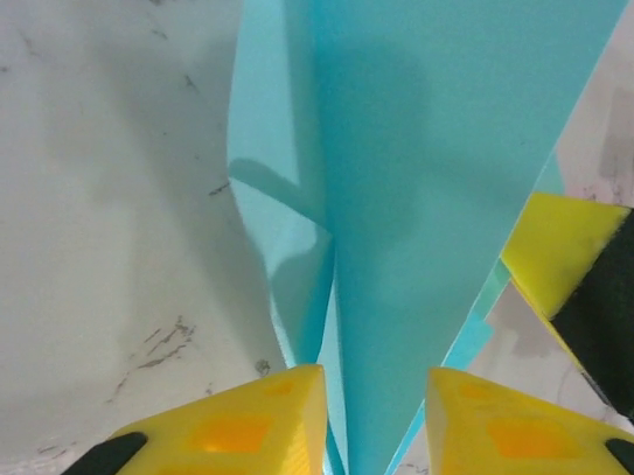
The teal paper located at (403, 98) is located 6.3 cm from the end effector's fingertips.
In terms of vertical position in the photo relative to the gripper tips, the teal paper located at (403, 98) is further up.
